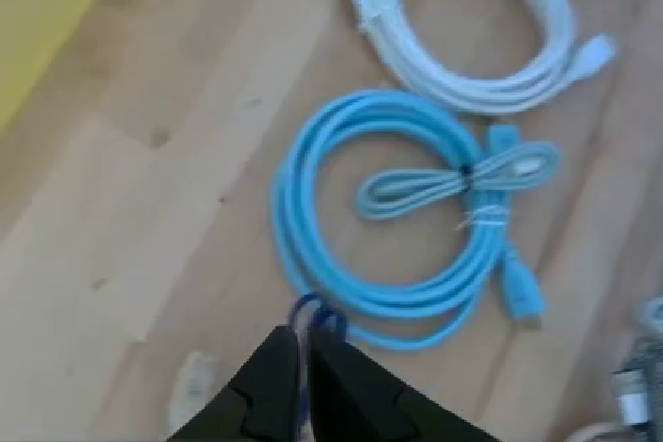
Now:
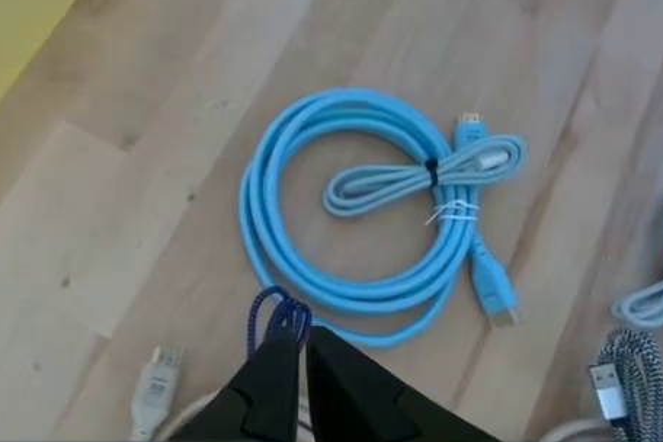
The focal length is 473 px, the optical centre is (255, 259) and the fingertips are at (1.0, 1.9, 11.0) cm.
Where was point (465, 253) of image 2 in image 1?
[496, 258]
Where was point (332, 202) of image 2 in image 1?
[364, 206]
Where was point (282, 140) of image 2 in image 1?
[319, 140]
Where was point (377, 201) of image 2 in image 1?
[410, 206]
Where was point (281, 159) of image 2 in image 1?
[317, 159]
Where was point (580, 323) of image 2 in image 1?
[602, 328]
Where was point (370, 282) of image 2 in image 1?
[401, 287]
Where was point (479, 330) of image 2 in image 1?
[505, 335]
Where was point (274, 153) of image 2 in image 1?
[310, 153]
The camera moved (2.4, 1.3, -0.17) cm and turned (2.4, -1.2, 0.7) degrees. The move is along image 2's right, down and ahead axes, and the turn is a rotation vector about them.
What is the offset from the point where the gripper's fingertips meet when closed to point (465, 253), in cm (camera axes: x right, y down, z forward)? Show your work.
Same point in image 1: (496, 258)
Lens distortion: small
Without the rotation = (496, 258) rotated by (-2.4, 1.2, -0.7) degrees = (509, 275)
Shift in x = 509 − 465 = 44 px
Pixels from centre = 509 − 255 = 254 px
Depth = (focal length × move right − pixels from centre × move ahead) ÷ shift = (473 × 2.4 − 254 × (-0.17)) ÷ 44 = (1135.2 − (-43.18)) ÷ 44 = 1178.38 ÷ 44 = 26.8 cm
Right of the camera = (x − centre x) × depth ÷ focal length = (465 − 255) × 26.8 ÷ 473 = 11.9 cm
Down from the camera = (y − centre y) × depth ÷ focal length = (253 − 259) × 26.8 ÷ 473 = -0.3 cm
Offset = (right, down, depth) − fingertips = (11.9, -0.3, 26.8) − (1.0, 1.9, 11.0) = (10.9, -2.2, 15.8) cm
Between the fingers? no
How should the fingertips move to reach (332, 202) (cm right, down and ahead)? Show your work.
Same point in image 1: (364, 206)
Lens distortion: small
Without the rotation = (364, 206) rotated by (-2.4, 1.2, -0.7) degrees = (374, 224)
Shift in x = 374 − 332 = 42 px
Pixels from centre = 374 − 255 = 119 px
Depth = (focal length × move right − pixels from centre × move ahead) ÷ shift = (473 × 2.4 − 119 × (-0.17)) ÷ 42 = (1135.2 − (-20.23)) ÷ 42 = 1155.43 ÷ 42 = 27.5 cm
Right of the camera = (x − centre x) × depth ÷ focal length = (332 − 255) × 27.5 ÷ 473 = 4.5 cm
Down from the camera = (y − centre y) × depth ÷ focal length = (202 − 259) × 27.5 ÷ 473 = -3.3 cm
Offset = (right, down, depth) − fingertips = (4.5, -3.3, 27.5) − (1.0, 1.9, 11.0) = (3.5, -5.2, 16.5) cm
Between the fingers? no
